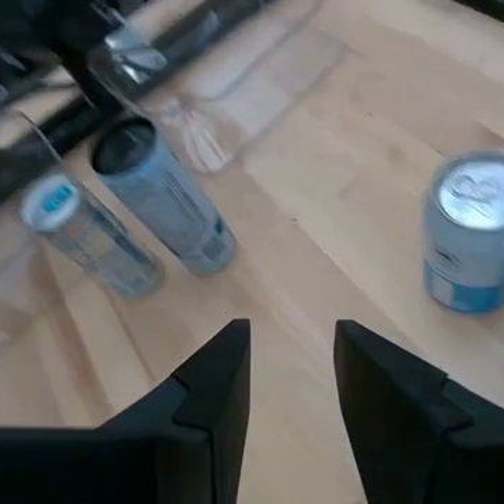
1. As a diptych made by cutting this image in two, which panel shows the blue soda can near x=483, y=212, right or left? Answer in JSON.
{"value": "right"}
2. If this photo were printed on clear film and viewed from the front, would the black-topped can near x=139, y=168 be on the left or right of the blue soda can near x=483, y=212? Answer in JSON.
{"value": "left"}
